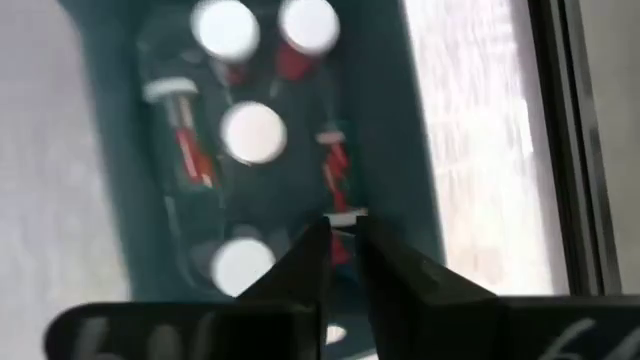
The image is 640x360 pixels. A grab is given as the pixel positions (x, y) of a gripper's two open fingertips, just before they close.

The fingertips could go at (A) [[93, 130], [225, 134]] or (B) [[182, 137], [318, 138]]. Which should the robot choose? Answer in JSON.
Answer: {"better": "B", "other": "finger_hits_object"}

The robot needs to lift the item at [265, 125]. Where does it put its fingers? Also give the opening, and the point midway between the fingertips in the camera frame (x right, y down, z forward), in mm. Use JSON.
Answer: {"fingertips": [[205, 133], [298, 148]], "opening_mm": 49, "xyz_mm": [-34, -20, 174]}

